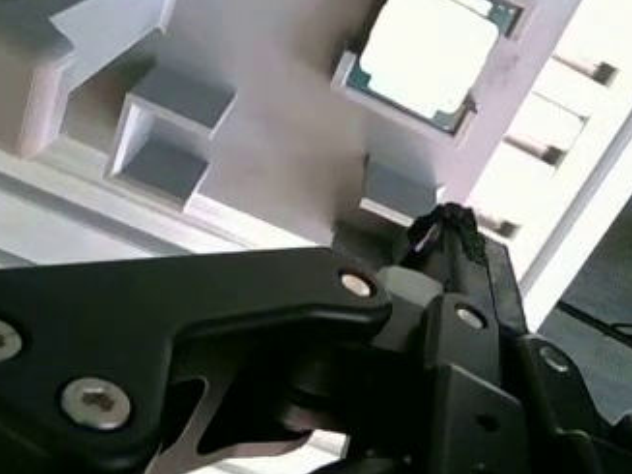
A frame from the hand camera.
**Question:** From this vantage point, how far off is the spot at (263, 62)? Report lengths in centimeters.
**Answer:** roughly 32.0 cm

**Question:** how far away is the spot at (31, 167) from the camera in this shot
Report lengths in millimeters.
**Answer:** roughly 360 mm

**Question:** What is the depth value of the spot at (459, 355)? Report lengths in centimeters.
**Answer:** roughly 10.9 cm

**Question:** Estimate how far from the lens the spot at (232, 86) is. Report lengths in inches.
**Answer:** roughly 12.8 in

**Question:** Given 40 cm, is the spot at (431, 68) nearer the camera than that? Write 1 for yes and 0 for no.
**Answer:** 1

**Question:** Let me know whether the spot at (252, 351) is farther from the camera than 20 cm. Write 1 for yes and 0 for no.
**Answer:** 0

